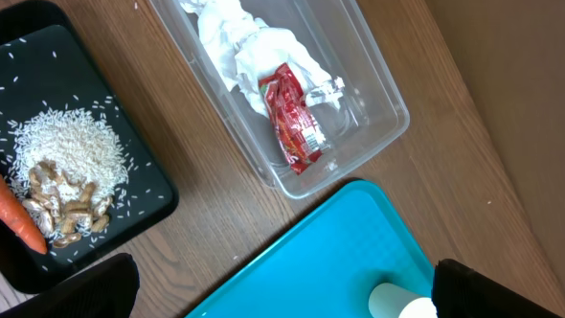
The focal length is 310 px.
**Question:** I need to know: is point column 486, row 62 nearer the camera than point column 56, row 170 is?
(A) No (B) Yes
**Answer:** (A) No

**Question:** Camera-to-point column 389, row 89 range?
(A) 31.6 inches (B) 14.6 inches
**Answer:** (B) 14.6 inches

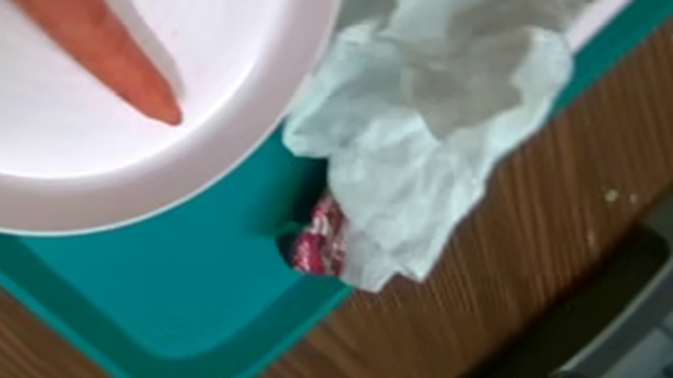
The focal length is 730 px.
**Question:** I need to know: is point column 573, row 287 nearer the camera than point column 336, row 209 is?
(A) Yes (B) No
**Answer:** (B) No

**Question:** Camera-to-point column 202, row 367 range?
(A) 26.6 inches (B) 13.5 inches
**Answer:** (B) 13.5 inches

